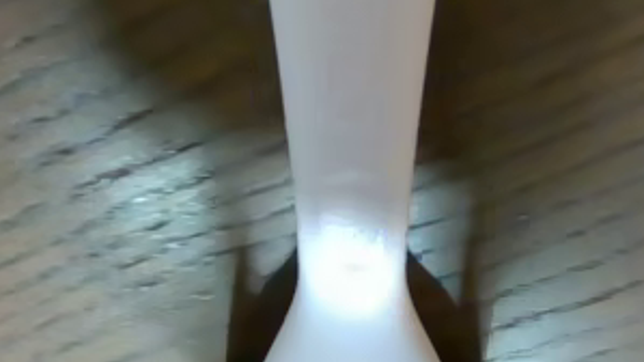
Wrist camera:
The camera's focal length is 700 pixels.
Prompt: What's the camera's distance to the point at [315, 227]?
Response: The depth is 7.7 cm.

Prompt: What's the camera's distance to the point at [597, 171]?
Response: The depth is 7.5 cm.

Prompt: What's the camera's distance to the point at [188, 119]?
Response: The depth is 7.4 cm.

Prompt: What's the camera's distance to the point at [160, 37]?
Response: The depth is 6.9 cm.

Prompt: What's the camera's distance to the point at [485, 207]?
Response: The depth is 7.8 cm.

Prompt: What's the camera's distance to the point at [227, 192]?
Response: The depth is 7.9 cm.

